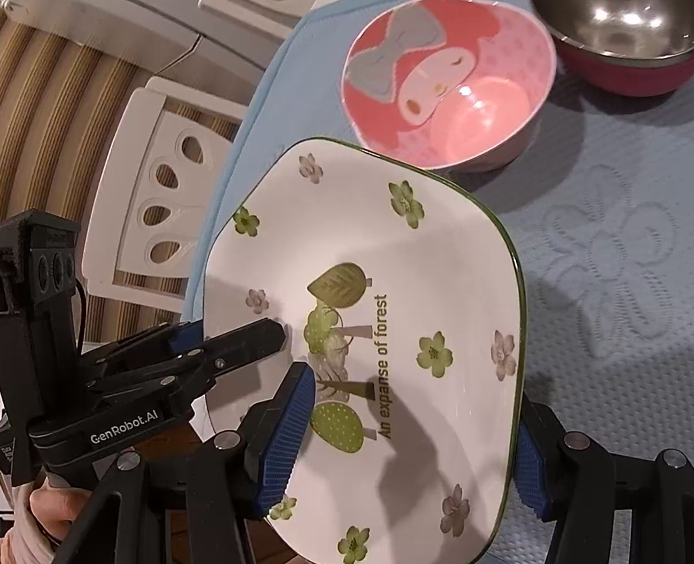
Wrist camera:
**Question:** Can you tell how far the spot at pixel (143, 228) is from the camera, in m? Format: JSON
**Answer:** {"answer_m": 0.479}

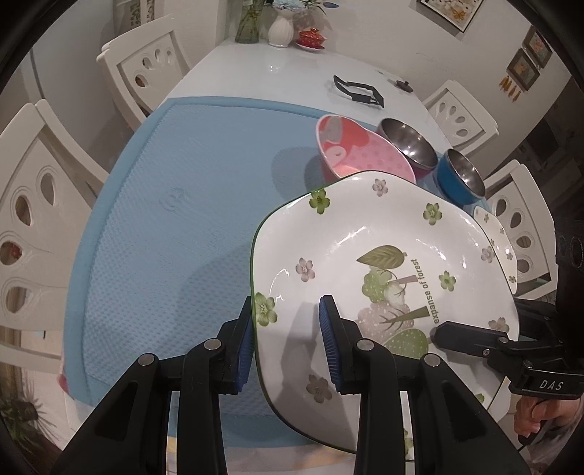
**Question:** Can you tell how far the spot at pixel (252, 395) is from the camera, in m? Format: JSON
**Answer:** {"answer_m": 0.161}

